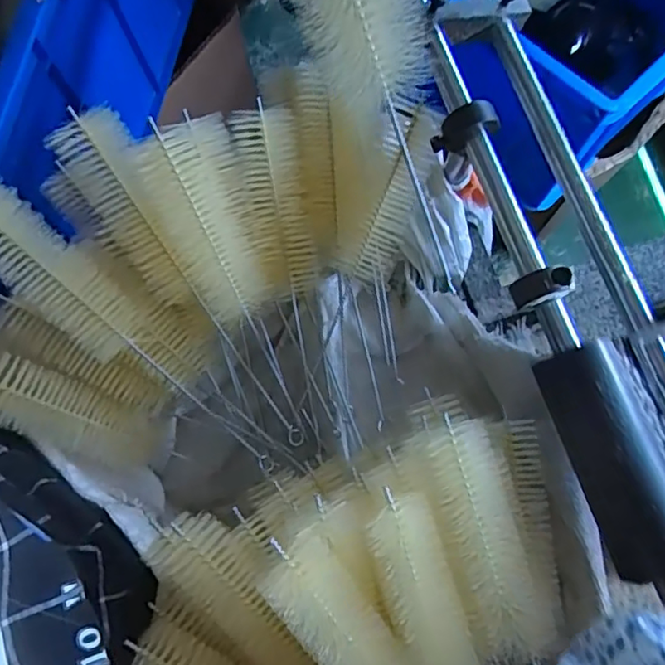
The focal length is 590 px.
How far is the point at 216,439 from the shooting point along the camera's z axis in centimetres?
46.7

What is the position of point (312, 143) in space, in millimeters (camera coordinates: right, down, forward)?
(-13, -125, 394)

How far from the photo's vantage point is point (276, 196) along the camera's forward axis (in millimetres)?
392

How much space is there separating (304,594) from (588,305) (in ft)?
1.03

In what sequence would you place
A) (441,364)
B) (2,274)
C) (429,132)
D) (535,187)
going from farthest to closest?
(535,187) → (441,364) → (429,132) → (2,274)

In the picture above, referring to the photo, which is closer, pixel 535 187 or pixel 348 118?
pixel 348 118

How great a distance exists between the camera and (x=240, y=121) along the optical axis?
14.57 inches

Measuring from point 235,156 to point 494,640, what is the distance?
0.31 meters

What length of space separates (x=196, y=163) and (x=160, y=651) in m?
0.26

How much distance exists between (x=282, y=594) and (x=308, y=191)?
0.25m

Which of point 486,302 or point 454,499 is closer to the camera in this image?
point 454,499

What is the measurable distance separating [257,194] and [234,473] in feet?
0.72

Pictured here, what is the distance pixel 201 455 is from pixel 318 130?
257 mm

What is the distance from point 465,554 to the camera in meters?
0.30

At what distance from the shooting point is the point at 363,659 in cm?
26.8

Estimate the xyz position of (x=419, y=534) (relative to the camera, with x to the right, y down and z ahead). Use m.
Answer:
(0.042, 0.098, 0.289)

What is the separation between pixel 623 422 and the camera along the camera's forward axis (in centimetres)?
30.3

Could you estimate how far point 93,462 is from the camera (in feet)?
1.27

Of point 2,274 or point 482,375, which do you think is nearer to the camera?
point 2,274

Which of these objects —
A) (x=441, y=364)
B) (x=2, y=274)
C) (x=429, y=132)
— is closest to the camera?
(x=2, y=274)

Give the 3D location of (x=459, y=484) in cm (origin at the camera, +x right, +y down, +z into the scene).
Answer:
(6.4, 7.6, 29.9)

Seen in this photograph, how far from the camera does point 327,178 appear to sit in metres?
0.40

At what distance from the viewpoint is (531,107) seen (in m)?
0.38
